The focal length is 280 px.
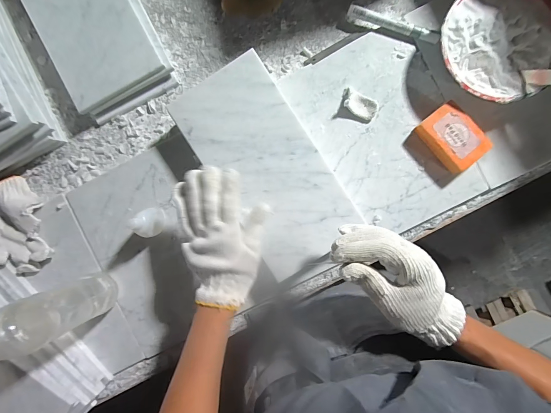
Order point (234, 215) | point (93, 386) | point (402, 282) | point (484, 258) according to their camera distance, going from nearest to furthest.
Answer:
point (402, 282)
point (234, 215)
point (93, 386)
point (484, 258)

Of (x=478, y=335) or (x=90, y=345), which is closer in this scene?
(x=478, y=335)

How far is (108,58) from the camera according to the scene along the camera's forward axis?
435 mm

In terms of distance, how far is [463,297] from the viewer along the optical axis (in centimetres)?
115.2

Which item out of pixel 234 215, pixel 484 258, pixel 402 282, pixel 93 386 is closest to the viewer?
pixel 402 282

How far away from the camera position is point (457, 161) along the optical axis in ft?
1.329

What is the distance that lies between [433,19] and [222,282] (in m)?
0.499

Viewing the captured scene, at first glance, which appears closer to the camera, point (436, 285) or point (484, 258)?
point (436, 285)

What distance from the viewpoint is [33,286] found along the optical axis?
46.4 centimetres

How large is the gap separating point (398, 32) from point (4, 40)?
0.629 m

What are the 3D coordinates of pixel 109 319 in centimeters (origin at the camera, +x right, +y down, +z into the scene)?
(-27.5, 18.7, 46.1)

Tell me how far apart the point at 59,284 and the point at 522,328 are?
4.569ft

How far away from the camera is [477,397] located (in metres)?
0.191

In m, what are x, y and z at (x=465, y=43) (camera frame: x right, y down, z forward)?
(0.266, -0.229, 0.391)

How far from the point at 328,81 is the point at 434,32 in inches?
6.84

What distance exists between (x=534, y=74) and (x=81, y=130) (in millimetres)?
748

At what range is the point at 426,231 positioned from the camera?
0.448m

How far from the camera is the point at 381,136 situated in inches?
17.20

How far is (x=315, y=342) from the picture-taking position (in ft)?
1.036

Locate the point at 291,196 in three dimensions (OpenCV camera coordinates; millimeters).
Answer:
(23, -14, 396)

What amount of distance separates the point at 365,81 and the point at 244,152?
0.738 ft

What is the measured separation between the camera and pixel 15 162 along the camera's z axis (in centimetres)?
45.6

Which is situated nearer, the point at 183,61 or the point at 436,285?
the point at 436,285
